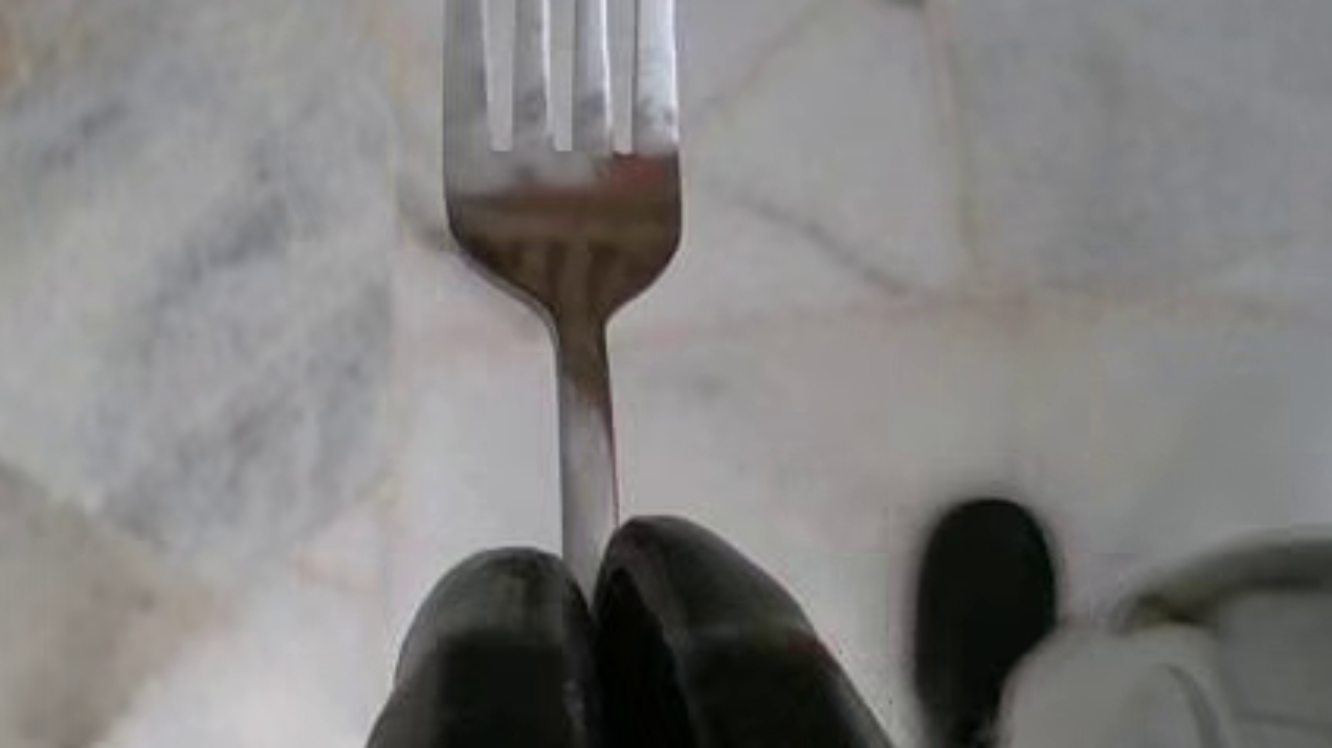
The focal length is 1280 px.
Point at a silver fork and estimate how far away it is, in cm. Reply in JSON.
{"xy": [573, 227], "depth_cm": 12.3}
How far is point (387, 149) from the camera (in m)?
0.71
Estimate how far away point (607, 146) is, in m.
0.13
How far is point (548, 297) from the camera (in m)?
0.12
